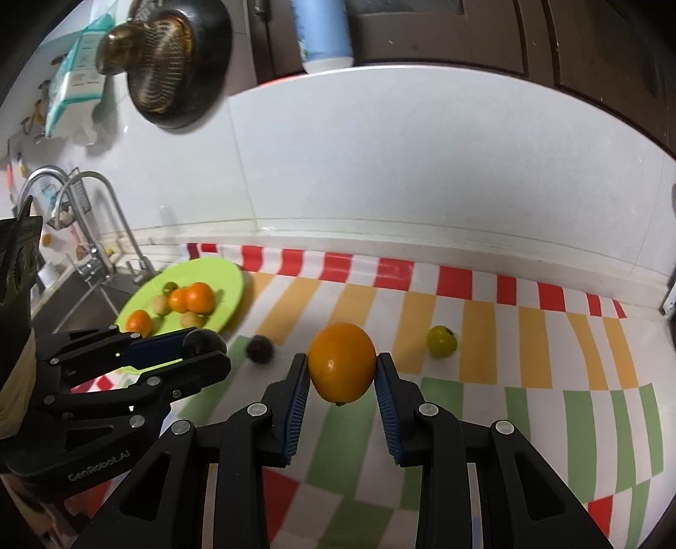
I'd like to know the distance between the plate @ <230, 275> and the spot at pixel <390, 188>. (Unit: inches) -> 9.2 in
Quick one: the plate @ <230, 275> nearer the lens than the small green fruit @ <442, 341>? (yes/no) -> no
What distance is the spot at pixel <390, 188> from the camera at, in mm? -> 278 mm
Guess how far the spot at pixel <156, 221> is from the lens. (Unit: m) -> 0.432 m
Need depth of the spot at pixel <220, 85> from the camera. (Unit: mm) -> 222 mm
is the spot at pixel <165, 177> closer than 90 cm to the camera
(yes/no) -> yes
